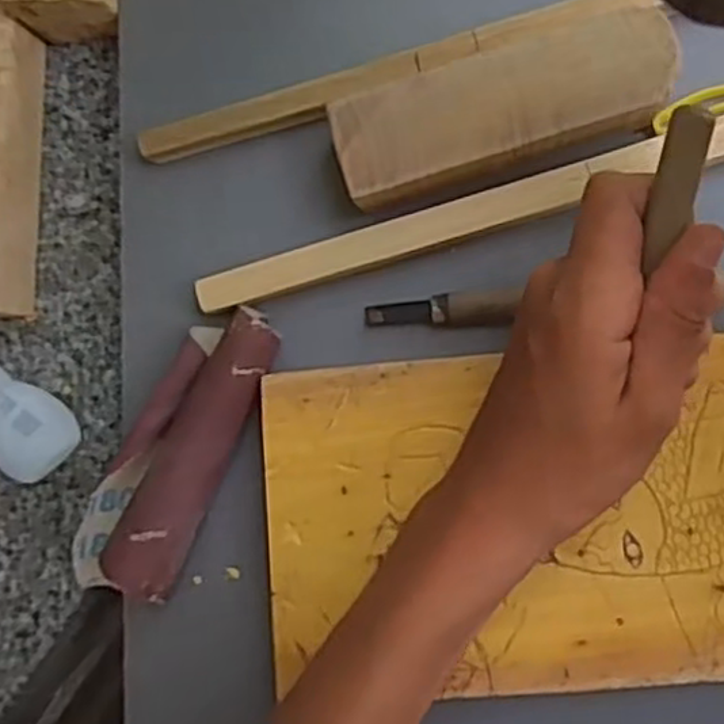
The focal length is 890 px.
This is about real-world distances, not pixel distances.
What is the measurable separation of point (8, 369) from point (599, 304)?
0.255 m

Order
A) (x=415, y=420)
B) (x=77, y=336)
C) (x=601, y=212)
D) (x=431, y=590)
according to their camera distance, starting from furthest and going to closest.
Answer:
(x=77, y=336), (x=415, y=420), (x=431, y=590), (x=601, y=212)

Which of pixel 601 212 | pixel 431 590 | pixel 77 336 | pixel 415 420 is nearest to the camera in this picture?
pixel 601 212

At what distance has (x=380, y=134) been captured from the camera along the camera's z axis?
0.303 meters

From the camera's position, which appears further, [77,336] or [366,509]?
[77,336]

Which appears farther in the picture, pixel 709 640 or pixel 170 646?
pixel 170 646

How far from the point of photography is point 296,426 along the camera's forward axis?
1.047 feet

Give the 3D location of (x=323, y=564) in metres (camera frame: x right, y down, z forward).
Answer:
(-0.011, 0.068, 0.314)

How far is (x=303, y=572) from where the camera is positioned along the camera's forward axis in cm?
31.7

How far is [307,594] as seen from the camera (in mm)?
316

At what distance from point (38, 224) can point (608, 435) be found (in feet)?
0.843

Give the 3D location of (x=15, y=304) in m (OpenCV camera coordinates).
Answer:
(-0.132, -0.024, 0.375)

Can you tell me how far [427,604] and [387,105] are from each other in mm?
163

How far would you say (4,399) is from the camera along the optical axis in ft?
1.218

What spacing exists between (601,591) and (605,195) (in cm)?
13.5

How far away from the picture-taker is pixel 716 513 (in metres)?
0.282

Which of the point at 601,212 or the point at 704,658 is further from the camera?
the point at 704,658

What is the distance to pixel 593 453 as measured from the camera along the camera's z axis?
237 mm

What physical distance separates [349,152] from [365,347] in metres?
0.072

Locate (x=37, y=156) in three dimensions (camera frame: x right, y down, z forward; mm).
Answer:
(-128, -84, 380)

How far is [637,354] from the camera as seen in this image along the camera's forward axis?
0.771ft

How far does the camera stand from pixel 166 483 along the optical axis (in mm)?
323

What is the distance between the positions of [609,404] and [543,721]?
134 mm
